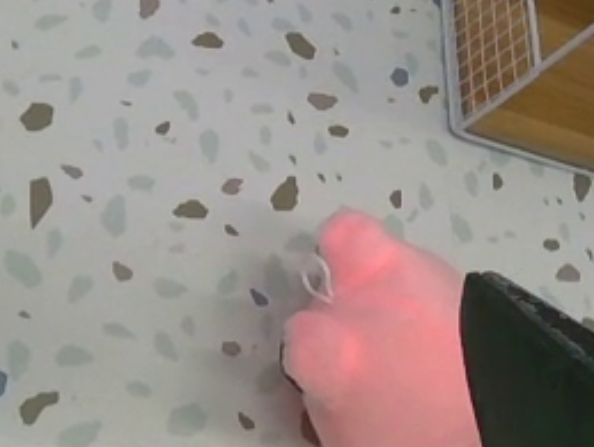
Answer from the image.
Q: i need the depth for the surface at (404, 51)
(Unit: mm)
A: 578 mm
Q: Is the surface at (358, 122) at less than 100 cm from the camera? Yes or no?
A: yes
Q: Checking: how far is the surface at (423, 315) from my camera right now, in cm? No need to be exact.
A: 40 cm
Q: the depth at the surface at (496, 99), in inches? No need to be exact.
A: 21 in
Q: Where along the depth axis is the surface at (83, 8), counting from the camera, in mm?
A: 476 mm
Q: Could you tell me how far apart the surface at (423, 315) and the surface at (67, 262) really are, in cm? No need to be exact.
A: 17 cm
